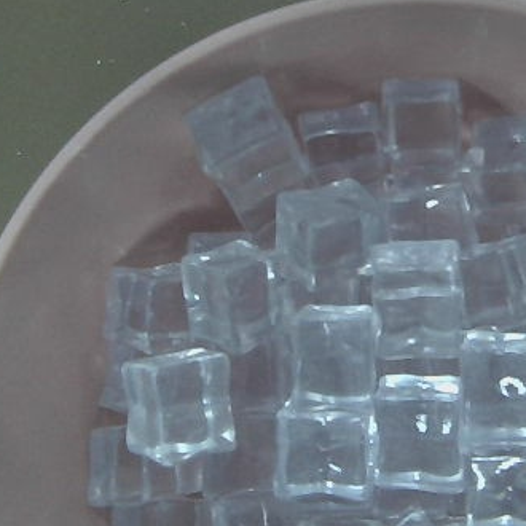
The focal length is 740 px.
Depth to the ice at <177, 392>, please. I'd estimate 7.3 in.
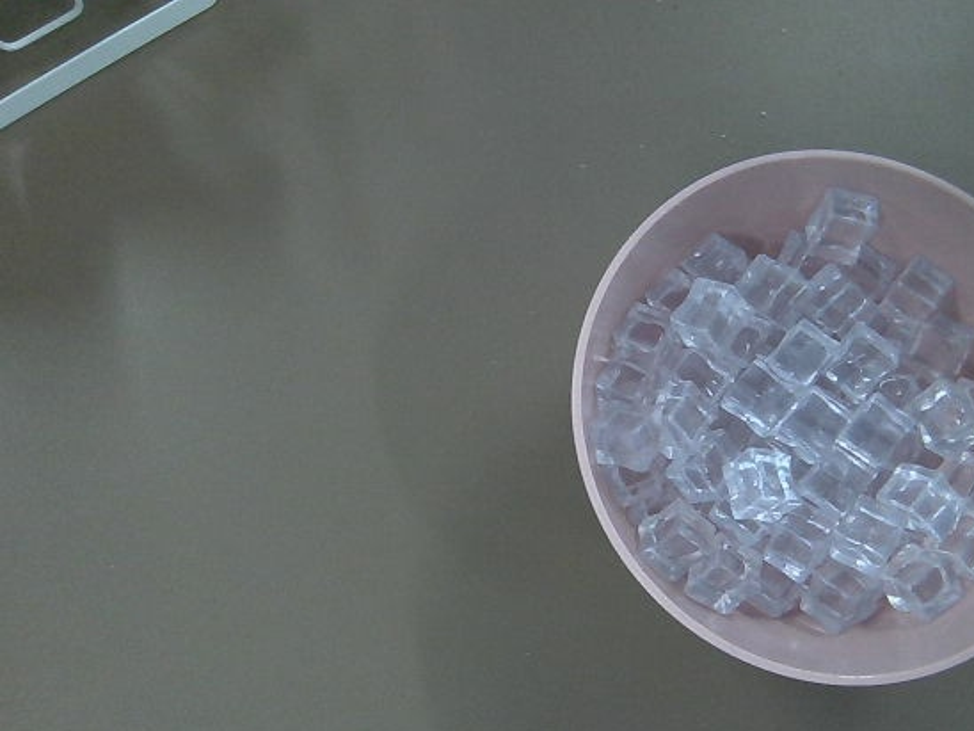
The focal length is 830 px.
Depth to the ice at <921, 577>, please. I'd estimate 12.8 in.
